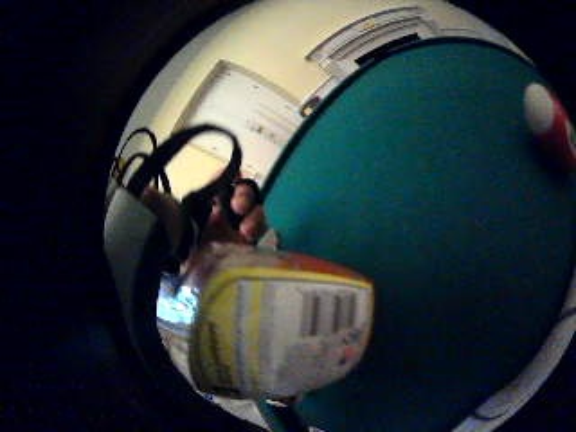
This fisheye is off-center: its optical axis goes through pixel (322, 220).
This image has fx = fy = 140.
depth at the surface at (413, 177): 94 mm
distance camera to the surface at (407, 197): 94 mm
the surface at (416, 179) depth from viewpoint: 91 mm
